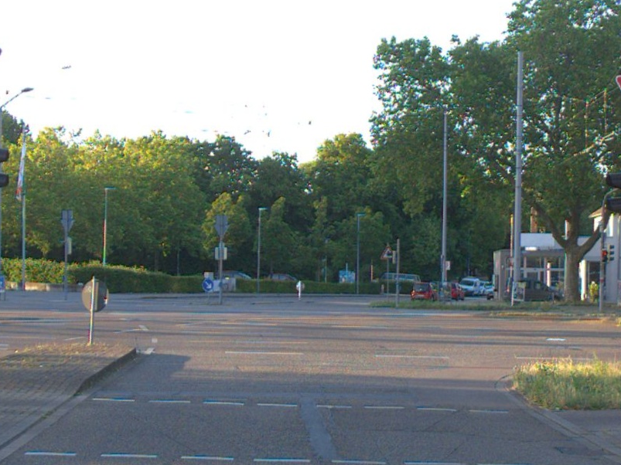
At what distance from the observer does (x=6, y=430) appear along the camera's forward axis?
495 inches

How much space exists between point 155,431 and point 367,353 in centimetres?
1291

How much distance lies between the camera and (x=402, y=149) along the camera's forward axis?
6679 centimetres

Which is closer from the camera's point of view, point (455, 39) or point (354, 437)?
point (354, 437)

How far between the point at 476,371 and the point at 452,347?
534cm

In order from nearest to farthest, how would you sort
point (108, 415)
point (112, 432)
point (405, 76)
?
point (112, 432), point (108, 415), point (405, 76)

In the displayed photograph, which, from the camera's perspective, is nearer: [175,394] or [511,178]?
[175,394]

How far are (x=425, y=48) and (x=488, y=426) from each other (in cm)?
5655

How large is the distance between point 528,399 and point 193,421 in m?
5.63

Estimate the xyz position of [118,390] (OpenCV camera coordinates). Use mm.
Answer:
(-2602, 2049, 16904)

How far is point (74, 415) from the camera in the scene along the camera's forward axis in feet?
45.6

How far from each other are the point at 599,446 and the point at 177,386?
6.84m

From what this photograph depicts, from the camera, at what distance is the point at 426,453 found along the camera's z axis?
39.2 feet

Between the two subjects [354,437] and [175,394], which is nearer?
[354,437]

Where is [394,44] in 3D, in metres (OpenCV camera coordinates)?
(4.58, -9.79, 68.68)

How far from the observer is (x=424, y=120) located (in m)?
66.2

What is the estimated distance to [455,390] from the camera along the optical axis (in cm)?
1857

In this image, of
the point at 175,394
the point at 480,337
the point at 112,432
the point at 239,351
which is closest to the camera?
the point at 112,432

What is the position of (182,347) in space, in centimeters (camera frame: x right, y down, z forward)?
(-265, 230, 2597)

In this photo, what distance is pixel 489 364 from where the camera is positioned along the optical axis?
78.4 ft

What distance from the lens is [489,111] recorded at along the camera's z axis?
64.8m

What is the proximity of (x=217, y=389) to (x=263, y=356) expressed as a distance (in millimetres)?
6847

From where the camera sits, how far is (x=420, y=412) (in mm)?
15338
